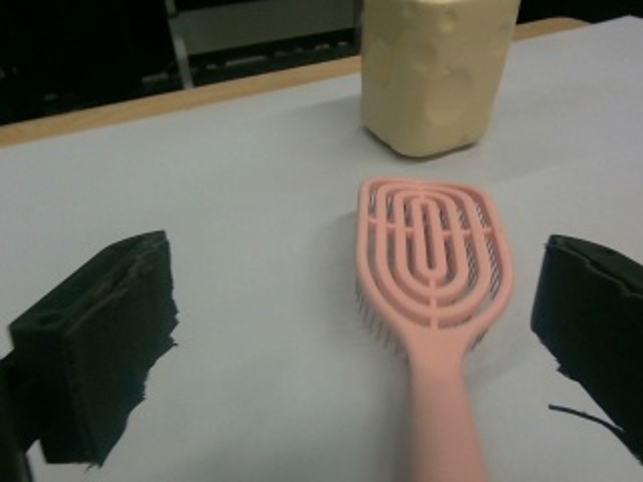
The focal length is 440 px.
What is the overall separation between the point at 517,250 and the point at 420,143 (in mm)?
105

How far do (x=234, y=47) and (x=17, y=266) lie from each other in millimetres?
1575

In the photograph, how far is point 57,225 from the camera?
0.931 ft

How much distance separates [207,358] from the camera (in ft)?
0.678

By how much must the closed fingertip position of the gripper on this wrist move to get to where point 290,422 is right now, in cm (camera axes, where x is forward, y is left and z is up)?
(6.9, 2.1, -6.9)

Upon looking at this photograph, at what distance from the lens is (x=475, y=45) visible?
0.920 ft

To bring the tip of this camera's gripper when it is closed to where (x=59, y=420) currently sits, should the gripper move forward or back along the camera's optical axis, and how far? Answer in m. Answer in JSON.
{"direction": "back", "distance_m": 0.050}

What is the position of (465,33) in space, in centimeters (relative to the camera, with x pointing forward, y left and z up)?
(27.1, -8.9, 12.9)

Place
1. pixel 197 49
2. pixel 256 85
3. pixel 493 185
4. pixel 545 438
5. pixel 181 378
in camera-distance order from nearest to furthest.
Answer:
pixel 545 438
pixel 181 378
pixel 493 185
pixel 256 85
pixel 197 49

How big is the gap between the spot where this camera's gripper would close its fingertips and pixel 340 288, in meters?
0.126

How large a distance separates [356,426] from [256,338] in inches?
2.54

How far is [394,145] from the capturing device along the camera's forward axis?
328 mm

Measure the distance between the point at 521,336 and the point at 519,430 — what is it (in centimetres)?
4.9

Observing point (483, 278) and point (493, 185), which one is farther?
point (493, 185)

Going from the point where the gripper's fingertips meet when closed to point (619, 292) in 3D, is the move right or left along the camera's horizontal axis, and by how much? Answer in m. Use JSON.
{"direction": "right", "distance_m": 0.043}

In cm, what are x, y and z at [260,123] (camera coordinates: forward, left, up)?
(38.4, 5.4, 10.4)

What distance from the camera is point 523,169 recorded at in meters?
0.321

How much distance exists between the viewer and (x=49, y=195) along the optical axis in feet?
1.016

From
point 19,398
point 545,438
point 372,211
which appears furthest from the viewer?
point 372,211

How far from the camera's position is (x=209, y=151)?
34.9 cm

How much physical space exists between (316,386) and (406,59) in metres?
0.211

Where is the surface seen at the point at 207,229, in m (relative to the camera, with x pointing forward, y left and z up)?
(0.277, 0.072, 0.007)

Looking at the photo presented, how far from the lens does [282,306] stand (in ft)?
0.753

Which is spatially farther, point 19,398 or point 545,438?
point 545,438

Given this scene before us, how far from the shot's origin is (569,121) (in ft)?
1.229

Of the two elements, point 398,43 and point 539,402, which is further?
point 398,43

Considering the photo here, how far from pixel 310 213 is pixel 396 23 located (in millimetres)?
133
